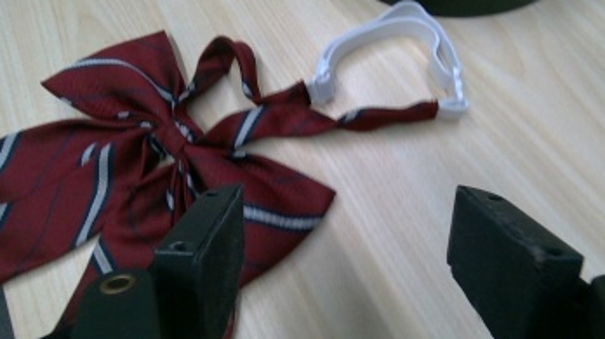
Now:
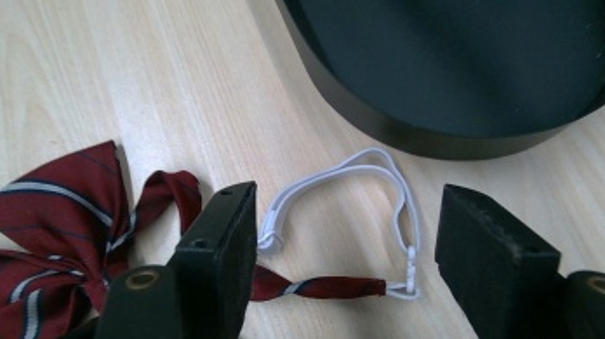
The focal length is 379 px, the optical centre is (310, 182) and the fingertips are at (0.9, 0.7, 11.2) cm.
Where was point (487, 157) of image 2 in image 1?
[499, 10]
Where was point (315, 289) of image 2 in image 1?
[369, 122]
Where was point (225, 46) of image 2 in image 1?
out of view
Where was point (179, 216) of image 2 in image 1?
[238, 76]
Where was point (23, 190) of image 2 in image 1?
[88, 65]
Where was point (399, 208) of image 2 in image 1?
[435, 46]
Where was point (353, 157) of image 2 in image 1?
[388, 13]
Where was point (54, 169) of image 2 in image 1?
[114, 51]
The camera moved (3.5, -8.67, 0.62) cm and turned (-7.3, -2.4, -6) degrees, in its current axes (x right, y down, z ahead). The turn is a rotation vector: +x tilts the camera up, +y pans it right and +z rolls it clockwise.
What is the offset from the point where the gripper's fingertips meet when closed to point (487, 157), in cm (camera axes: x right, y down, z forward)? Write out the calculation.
Match in image 1: (499, 10)
Lens distortion: small
Corrected for the turn = (499, 10) rotated by (7.3, 2.4, 6) degrees = (554, -33)
Shift in y = -33 - 157 = -190 px
Pixels from centre = -33 - 182 = -215 px
Depth = (focal length * move down - pixels from centre * move ahead) / shift = (379 * (-8.67) - (-215) * 0.62) / (-190) = (-3285.93 - (-133.3)) / (-190) = -3152.63 / (-190) = 16.6 cm
Right of the camera = (x - centre x) * depth / focal length = (487 - 310) * 16.6 / 379 = 7.8 cm
Down from the camera = (y - centre y) * depth / focal length = (157 - 182) * 16.6 / 379 = -1.1 cm
Offset = (right, down, depth) - fingertips = (7.8, -1.1, 16.6) - (0.9, 0.7, 11.2) = (6.9, -1.8, 5.4) cm
Between the fingers? no
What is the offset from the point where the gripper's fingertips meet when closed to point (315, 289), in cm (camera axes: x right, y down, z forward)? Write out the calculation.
Match in image 1: (369, 122)
Lens distortion: small
Corrected for the turn = (369, 122) rotated by (7.3, 2.4, 6) degrees = (396, 78)
Shift in y = 78 - 289 = -211 px
Pixels from centre = 78 - 182 = -104 px
Depth = (focal length * move down - pixels from centre * move ahead) / shift = (379 * (-8.67) - (-104) * 0.62) / (-211) = (-3285.93 - (-64.48)) / (-211) = -3221.45 / (-211) = 15.3 cm
Right of the camera = (x - centre x) * depth / focal length = (315 - 310) * 15.3 / 379 = 0.2 cm
Down from the camera = (y - centre y) * depth / focal length = (289 - 182) * 15.3 / 379 = 4.3 cm
Offset = (right, down, depth) - fingertips = (0.2, 4.3, 15.3) - (0.9, 0.7, 11.2) = (-0.7, 3.6, 4.1) cm
Between the fingers? no
